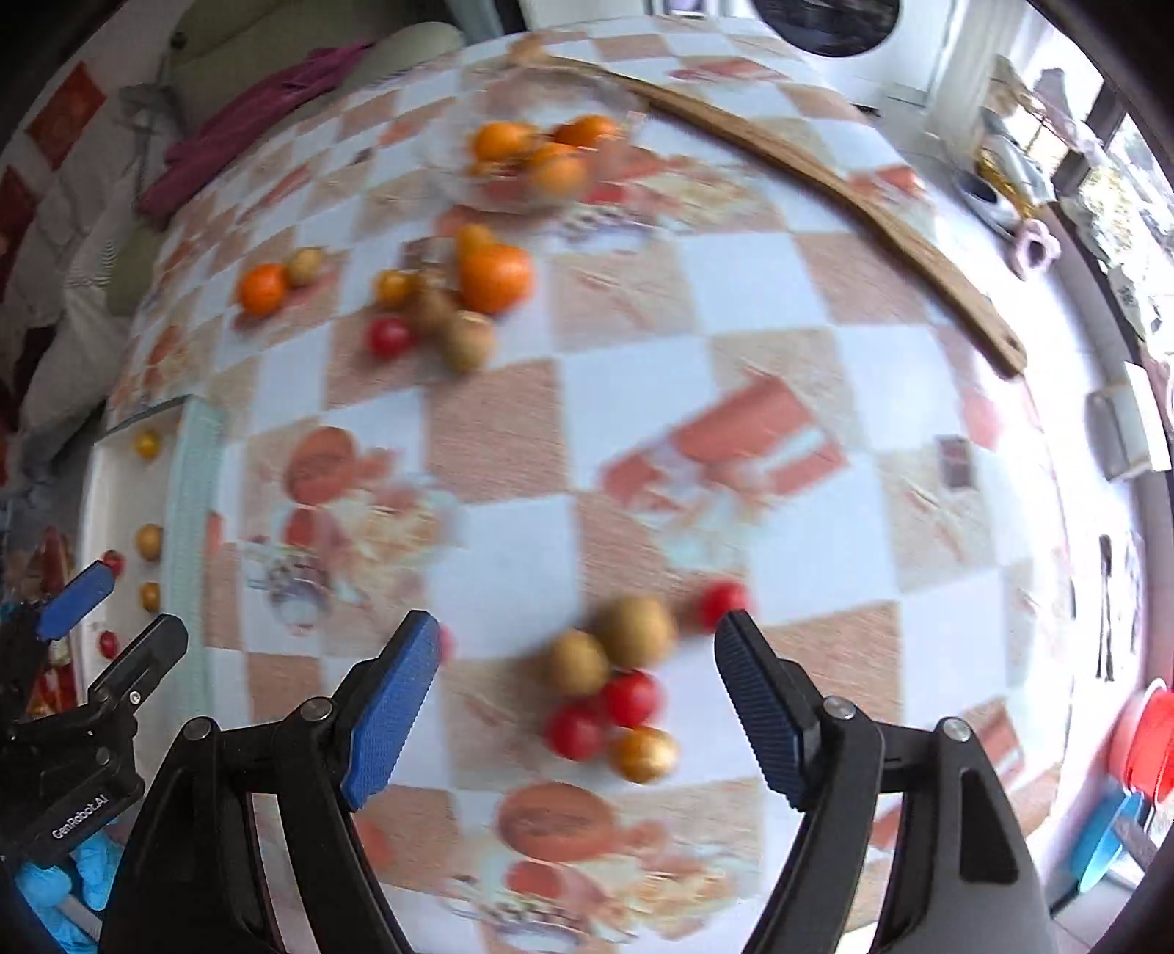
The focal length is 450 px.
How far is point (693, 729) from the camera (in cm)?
15.7
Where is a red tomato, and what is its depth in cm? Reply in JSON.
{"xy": [633, 693], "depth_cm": 14.9}
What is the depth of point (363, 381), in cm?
21.4
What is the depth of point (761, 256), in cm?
19.2
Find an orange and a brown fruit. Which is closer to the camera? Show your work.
Orange: at (495, 273), depth ~ 18.1 cm
Brown fruit: at (637, 627), depth ~ 14.9 cm
Depths: 14.9 < 18.1
Closer to the camera: brown fruit
